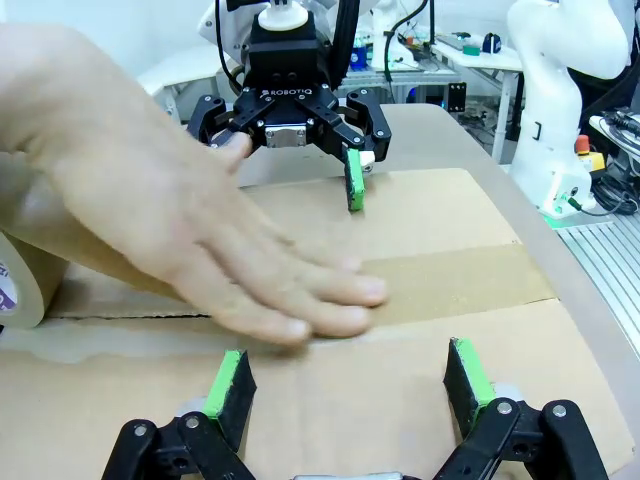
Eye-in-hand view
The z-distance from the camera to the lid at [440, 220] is 23.3cm.
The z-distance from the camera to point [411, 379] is 14.0cm.
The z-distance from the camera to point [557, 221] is 57.8cm.
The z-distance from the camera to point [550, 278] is 31.4cm.
